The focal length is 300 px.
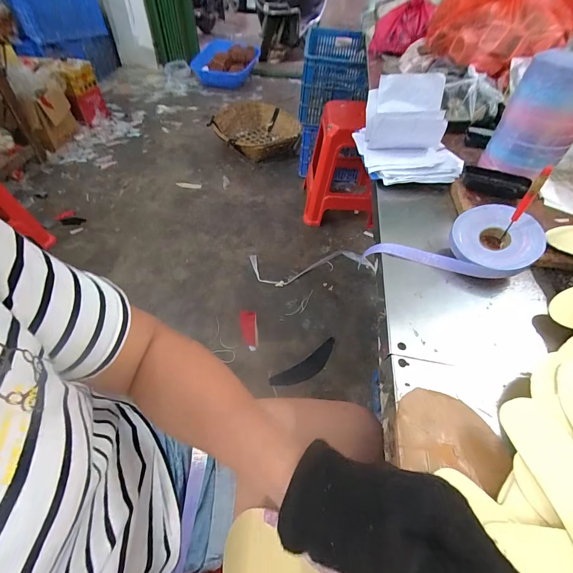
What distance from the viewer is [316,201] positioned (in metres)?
1.542

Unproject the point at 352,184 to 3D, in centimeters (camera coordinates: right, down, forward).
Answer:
(40.2, -63.1, 187.8)

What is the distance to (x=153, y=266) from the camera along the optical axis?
1.455 metres

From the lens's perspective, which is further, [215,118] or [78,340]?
[215,118]

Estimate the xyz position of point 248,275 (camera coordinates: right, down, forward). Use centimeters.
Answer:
(-17.8, -5.2, 138.1)

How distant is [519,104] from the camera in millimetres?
502

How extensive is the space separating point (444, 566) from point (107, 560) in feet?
0.771

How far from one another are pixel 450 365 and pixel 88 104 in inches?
112.22

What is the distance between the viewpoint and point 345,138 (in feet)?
4.163

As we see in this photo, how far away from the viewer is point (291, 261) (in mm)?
1429

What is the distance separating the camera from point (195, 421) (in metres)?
0.240

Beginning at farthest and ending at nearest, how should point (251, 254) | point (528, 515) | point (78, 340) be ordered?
point (251, 254) → point (528, 515) → point (78, 340)

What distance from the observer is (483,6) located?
0.678 meters

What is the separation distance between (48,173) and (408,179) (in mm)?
2053

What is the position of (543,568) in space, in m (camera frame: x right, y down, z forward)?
(0.192, 0.212, 0.243)

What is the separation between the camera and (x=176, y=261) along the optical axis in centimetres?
142.8

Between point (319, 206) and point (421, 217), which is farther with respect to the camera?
point (319, 206)

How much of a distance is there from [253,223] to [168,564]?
142.4cm

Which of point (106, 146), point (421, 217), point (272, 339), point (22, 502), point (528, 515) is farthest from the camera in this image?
point (106, 146)

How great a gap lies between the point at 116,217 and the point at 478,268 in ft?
5.647

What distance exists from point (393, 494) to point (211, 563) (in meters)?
0.342

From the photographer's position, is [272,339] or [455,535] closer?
[455,535]

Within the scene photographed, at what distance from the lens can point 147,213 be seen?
62.85 inches
